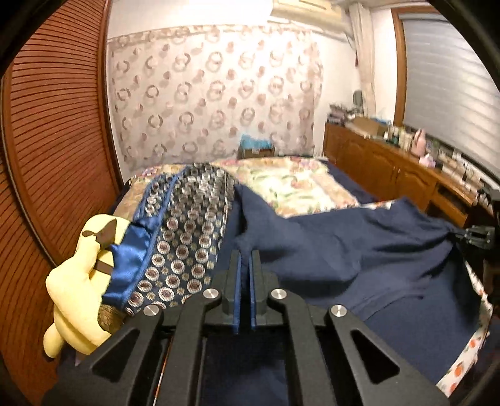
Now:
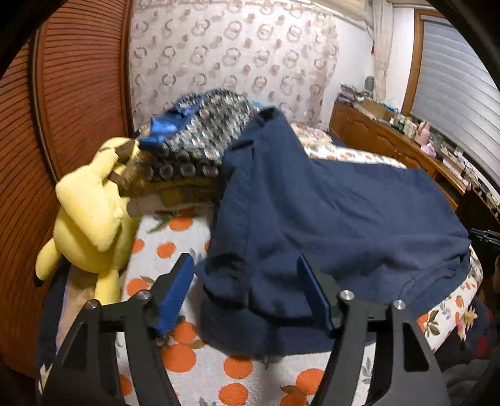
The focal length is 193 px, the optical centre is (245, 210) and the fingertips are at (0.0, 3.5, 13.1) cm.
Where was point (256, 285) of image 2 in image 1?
out of view
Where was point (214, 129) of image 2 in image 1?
[183, 254]
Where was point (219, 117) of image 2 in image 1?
[190, 228]
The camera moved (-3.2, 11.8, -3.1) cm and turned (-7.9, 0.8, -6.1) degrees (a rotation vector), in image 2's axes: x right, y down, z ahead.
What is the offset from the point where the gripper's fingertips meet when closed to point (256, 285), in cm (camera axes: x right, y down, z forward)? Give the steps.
Same point in image 1: out of view, so can't triangulate
Estimated depth ≈ 12.8 cm
Right of the camera ≈ 0.8 cm
Down from the camera ≈ 5.2 cm
Offset = (right, down, depth) − fingertips = (0.8, 5.2, 12.8) − (0.0, 3.5, 13.1) = (0.8, 1.7, -0.3) cm
If I closed now, would that point be between the fingertips? maybe
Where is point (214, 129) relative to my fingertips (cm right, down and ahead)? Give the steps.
Same point in image 1: (183, 254)
Lens distortion: too large to triangulate
Estimated depth ≈ 23.2 cm
Right of the camera ≈ -4.0 cm
Down from the camera ≈ -10.6 cm
Offset = (right, down, depth) − fingertips = (-4.0, -10.6, 23.2) − (0.0, 3.5, 13.1) = (-4.0, -14.1, 10.1) cm
If I closed now, would that point be between the fingertips? no
